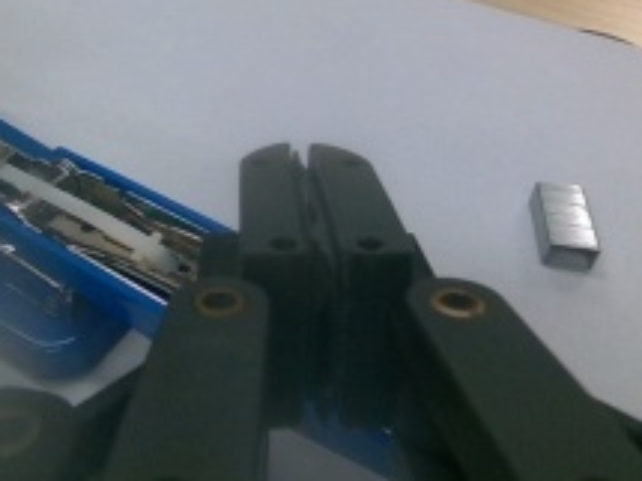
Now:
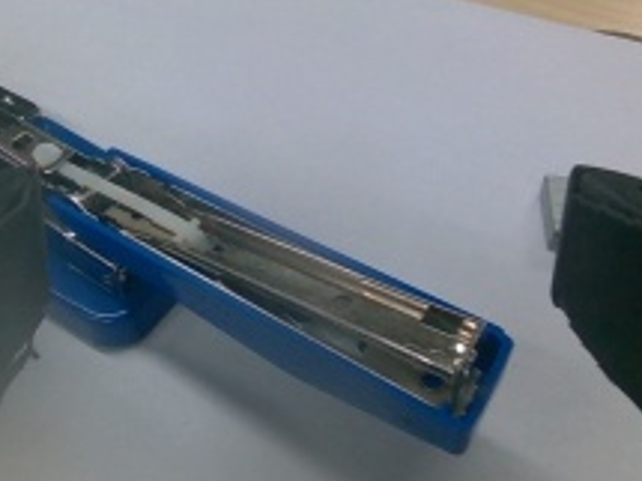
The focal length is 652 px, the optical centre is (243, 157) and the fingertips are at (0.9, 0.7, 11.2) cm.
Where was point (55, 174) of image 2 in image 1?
out of view
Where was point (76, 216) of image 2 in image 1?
[15, 228]
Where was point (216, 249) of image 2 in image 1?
[181, 269]
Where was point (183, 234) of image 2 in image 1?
[142, 251]
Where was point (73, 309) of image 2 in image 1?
[10, 335]
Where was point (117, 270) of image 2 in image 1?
[64, 291]
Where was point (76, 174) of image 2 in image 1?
[16, 178]
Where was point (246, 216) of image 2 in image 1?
[213, 229]
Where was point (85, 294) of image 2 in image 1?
[25, 318]
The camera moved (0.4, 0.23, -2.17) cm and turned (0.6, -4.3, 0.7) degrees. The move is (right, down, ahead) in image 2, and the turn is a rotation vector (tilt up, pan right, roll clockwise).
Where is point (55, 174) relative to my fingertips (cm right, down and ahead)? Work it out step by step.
Match in image 1: out of view, so can't triangulate
Depth ≈ 17.6 cm
Right of the camera = (x − centre x) × depth / focal length = (55 − 243) × 17.6 / 652 = -5.1 cm
Down from the camera = (y − centre y) × depth / focal length = (174 − 157) × 17.6 / 652 = 0.5 cm
Offset = (right, down, depth) − fingertips = (-5.1, 0.5, 17.6) − (0.9, 0.7, 11.2) = (-6.0, -0.2, 6.4) cm
Between the fingers? no
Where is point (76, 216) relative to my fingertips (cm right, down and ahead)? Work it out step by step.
Match in image 1: (15, 228)
Lens distortion: small
Corrected for the turn = (15, 228) rotated by (-0.6, 4.3, -0.7) degrees = (69, 236)
Parallax in y = 236 − 216 = 20 px
Pixels from centre = 236 − 157 = 79 px
Depth = (focal length × move down − pixels from centre × move ahead) / parallax = (652 × 0.23 − 79 × (-2.17)) / 20 = (149.96 − (-171.43)) / 20 = 321.39 / 20 = 16.1 cm
Right of the camera = (x − centre x) × depth / focal length = (76 − 243) × 16.1 / 652 = -4.1 cm
Down from the camera = (y − centre y) × depth / focal length = (216 − 157) × 16.1 / 652 = 1.5 cm
Offset = (right, down, depth) − fingertips = (-4.1, 1.5, 16.1) − (0.9, 0.7, 11.2) = (-5.0, 0.8, 4.9) cm
Between the fingers? no
